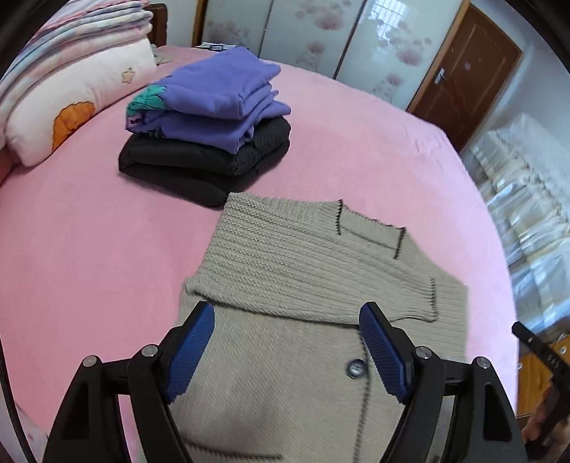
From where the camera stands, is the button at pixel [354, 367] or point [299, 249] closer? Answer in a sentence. Weighing the button at pixel [354, 367] against point [299, 249] for camera distance, the nearer is the button at pixel [354, 367].
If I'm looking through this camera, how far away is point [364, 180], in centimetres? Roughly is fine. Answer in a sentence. In camera coordinates, point [364, 180] has a depth of 52 cm.
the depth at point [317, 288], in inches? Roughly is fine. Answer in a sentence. The distance between the lens and point [317, 288] is 12 in.
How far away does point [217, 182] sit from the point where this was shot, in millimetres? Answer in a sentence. From the viewpoint of this photo, point [217, 182] is 351 mm away.
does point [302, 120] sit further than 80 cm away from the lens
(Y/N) N.
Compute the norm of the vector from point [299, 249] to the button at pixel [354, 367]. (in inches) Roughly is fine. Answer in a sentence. Between point [299, 249] and the button at pixel [354, 367], the distance is 8 in.
